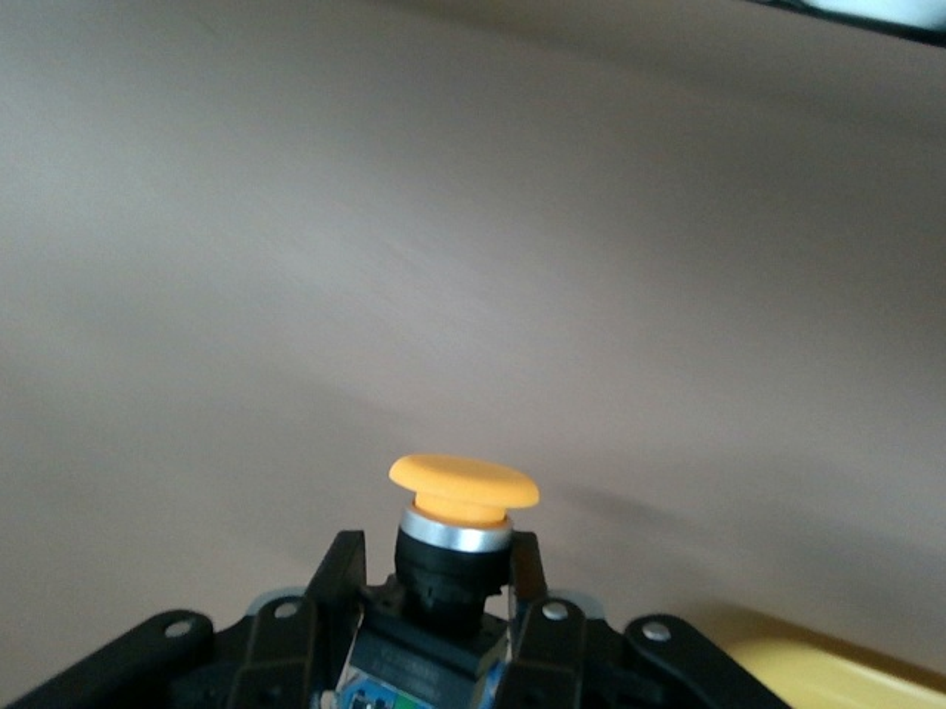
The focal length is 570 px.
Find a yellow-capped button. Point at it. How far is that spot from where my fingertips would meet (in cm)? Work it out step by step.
Where the fingertips would meet: pixel (439, 565), depth: about 16.4 cm
Yellow-capped button: pixel (458, 491), depth: about 14.0 cm
Ahead = object depth - fingertip depth = 14.0 - 16.4 = -2.4 cm
Right of the fingertips: about 0.6 cm
Down from the fingertips: about -2.7 cm
Straight-line distance = sqrt(ahead^2 + right^2 + down^2) = sqrt((-2.4)^2 + 0.6^2 + (-2.7)^2) = 3.7 cm
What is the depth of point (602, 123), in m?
0.25
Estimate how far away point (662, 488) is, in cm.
23.6
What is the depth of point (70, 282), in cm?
29.4
